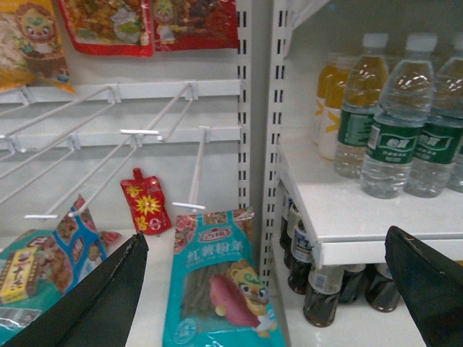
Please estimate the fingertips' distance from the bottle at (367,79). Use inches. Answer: 15.7 in
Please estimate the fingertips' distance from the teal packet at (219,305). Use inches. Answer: 17.4 in
